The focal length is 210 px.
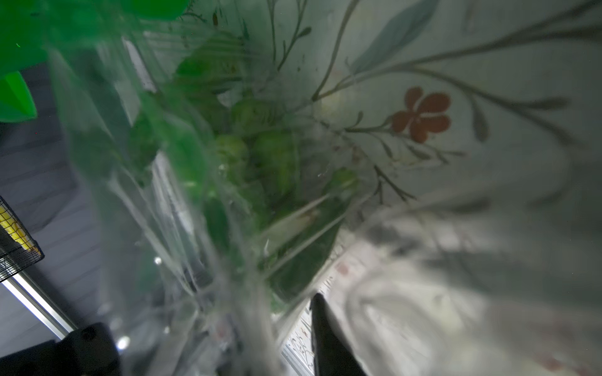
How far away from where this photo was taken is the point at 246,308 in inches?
3.01

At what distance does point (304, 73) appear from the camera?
0.284 feet

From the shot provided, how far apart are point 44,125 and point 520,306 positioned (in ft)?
2.582

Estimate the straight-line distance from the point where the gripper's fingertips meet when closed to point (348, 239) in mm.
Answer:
41

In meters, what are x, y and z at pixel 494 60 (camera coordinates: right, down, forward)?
(0.045, -0.026, 0.047)

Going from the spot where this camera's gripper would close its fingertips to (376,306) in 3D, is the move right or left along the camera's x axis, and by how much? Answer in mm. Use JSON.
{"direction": "right", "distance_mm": 47}

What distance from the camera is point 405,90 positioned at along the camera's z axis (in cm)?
6.2

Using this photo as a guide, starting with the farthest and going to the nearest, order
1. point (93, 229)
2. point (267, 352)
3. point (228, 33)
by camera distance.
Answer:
point (93, 229), point (228, 33), point (267, 352)

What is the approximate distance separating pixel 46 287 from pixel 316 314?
821 millimetres

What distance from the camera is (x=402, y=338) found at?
112mm

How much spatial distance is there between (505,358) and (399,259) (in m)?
0.043

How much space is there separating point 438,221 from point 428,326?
0.054 metres

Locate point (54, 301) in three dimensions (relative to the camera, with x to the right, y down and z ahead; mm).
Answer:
(-630, 291, 558)

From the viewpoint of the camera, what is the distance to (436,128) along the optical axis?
0.199ft

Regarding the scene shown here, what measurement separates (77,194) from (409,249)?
76.2cm

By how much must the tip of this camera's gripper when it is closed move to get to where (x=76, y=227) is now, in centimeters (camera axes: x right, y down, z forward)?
(-57.2, 5.8, 46.5)

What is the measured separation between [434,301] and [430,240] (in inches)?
1.15

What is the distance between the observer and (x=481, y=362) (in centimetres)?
8.2

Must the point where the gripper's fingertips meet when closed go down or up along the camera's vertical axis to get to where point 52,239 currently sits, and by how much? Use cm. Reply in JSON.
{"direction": "down", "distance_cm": 8.0}

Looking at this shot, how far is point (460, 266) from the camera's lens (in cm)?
7.2

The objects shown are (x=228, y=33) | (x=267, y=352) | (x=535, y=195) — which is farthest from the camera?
(x=228, y=33)

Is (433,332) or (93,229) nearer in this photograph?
(433,332)

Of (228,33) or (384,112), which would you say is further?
(228,33)

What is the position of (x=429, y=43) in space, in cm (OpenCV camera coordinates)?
(3.5, -3.4, 5.4)

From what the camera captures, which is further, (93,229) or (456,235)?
(93,229)

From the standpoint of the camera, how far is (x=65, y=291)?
1.872 ft

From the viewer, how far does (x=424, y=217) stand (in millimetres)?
75
